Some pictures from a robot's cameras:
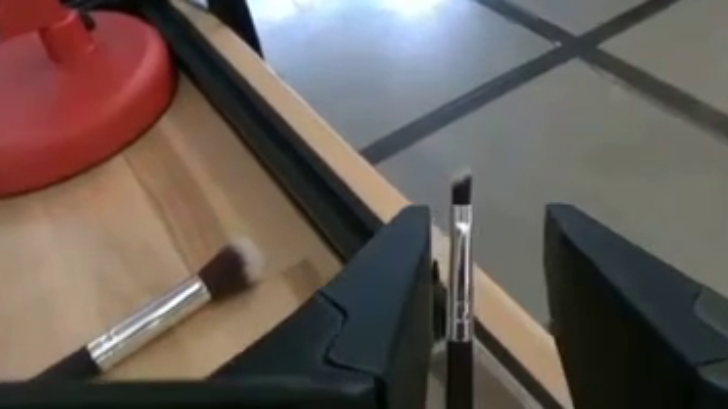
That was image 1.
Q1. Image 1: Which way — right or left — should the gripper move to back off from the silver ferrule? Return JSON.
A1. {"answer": "right"}

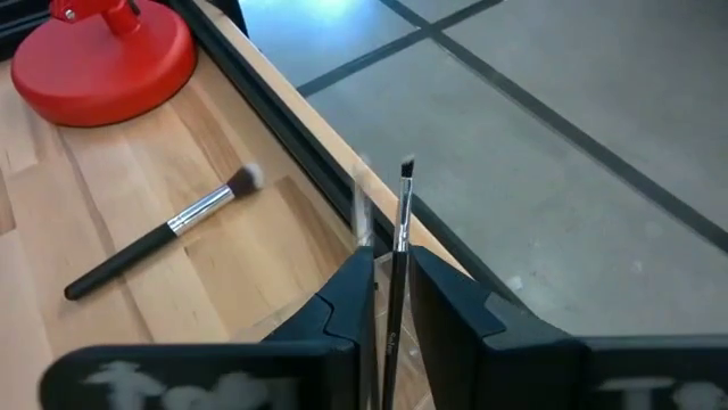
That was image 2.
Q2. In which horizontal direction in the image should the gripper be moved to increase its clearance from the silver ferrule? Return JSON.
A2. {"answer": "right"}

